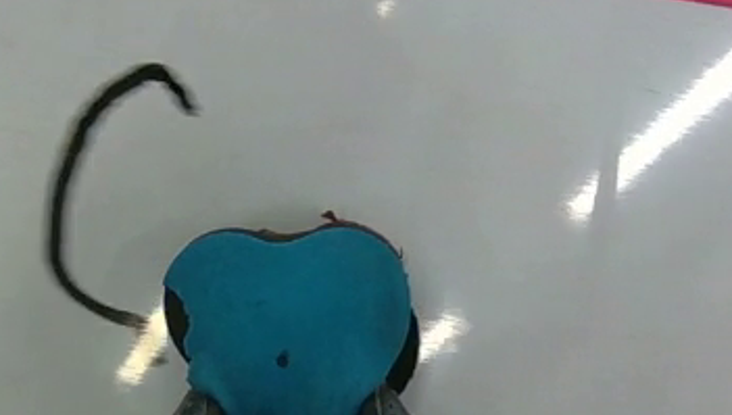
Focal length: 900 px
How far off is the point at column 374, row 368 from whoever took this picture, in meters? The distance between the lens and the point at column 374, row 368 is 0.133 m.
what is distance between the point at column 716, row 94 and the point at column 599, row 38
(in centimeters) The actual distance between the point at column 716, row 94 and the point at column 599, row 38 is close to 2.2 cm.
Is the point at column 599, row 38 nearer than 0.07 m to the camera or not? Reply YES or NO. NO
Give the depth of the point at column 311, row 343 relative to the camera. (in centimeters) Relative to the camera, the point at column 311, row 343 sits at a depth of 13.3 cm.
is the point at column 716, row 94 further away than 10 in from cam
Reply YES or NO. NO
